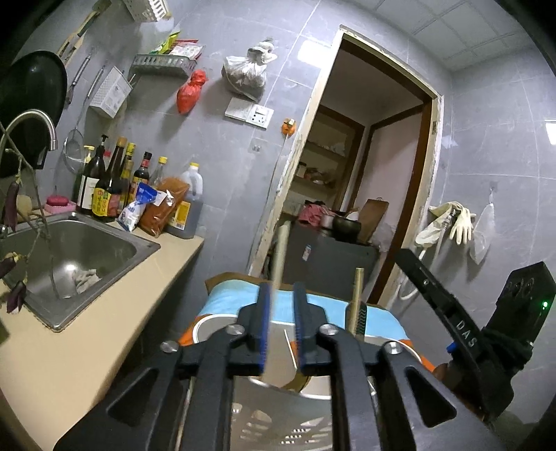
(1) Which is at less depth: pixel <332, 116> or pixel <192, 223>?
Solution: pixel <192, 223>
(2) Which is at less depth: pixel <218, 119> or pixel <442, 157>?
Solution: pixel <218, 119>
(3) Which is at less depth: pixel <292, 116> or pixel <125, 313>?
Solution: pixel <125, 313>
